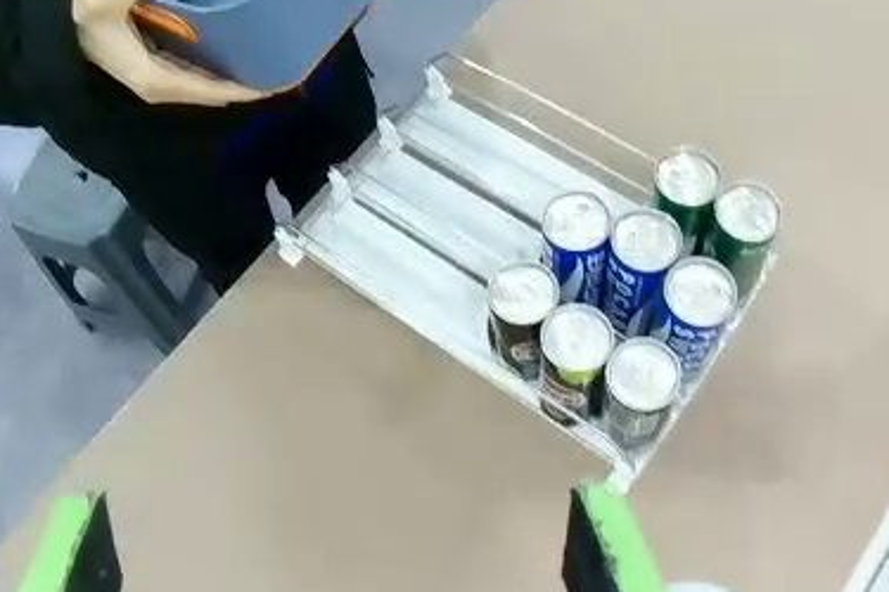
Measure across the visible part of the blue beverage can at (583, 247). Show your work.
Real size: about 4.7 cm
Edge pixels: (544, 244), (608, 250)
Size in pixels = sqrt((608 - 544)^2 + (250 - 244)^2) = 64 px
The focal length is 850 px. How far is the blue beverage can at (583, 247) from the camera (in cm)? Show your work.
Depth = focal length * real size / size in pixels = 850 * 4.7 / 64 = 62.4 cm
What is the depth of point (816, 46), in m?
0.79
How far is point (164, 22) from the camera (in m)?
0.52
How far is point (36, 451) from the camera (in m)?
1.72
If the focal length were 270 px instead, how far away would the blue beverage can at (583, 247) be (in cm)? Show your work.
Depth = focal length * real size / size in pixels = 270 * 4.7 / 64 = 19.8 cm
